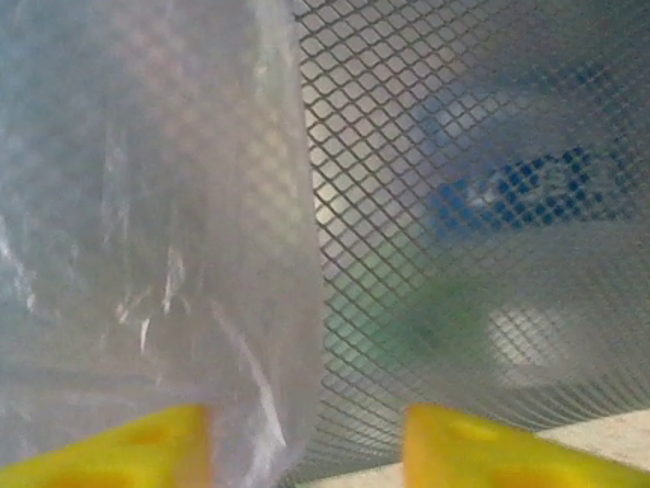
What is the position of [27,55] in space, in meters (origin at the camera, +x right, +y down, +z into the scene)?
(-0.045, -0.028, 0.085)

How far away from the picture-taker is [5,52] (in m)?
0.084

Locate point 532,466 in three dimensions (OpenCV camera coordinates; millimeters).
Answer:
(25, 26, 72)

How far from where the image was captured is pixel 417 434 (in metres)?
0.085

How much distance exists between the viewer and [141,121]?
94mm

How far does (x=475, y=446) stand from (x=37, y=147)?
76 mm

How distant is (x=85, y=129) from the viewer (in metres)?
0.091

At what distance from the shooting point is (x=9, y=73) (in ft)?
0.277

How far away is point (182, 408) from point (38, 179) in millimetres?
42

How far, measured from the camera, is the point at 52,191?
0.090 meters

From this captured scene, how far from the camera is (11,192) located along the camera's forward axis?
8.8cm

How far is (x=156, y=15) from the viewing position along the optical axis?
0.092 metres

